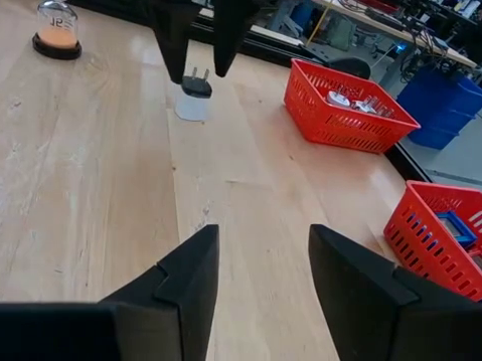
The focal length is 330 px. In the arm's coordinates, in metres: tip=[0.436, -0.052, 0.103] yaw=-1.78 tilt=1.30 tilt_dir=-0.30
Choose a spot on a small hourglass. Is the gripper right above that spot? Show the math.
Small hourglass: at (56, 44)
Where the gripper would land: below the image
Gap right in the image ≈ -0.179 m
Gap up in the image ≈ 0.271 m
Image right, in the arm's axes = (cos(yaw), sin(yaw)) = (cos(-1.78), sin(-1.78)) = (-0.208, -0.978)
Image up, in the arm's axes = (-sin(yaw), cos(yaw)) = (0.978, -0.208)
Move = gap right · image right + gap up · image up = -0.179 · (-0.208, -0.978) + 0.271 · (0.978, -0.208) = (0.302, 0.119) m
Goal = tip + move = (0.436, -0.052) + (0.302, 0.119) = (0.738, 0.067) m
Length of the move = √(0.302² + 0.119²) = 0.325 m
Lined up (within 0.02 m)? 0.325 ≥ 0.02, so no
